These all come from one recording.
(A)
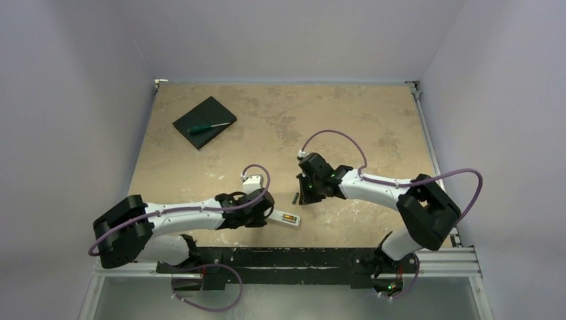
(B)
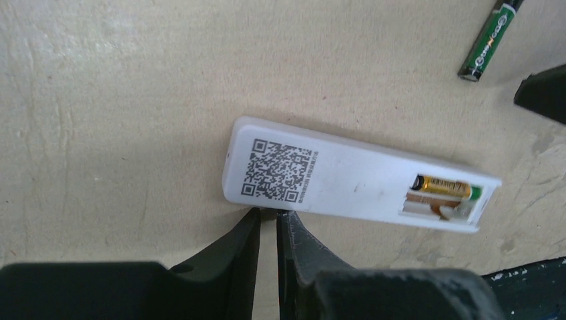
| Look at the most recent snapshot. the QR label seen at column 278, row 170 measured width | 2.9 cm |
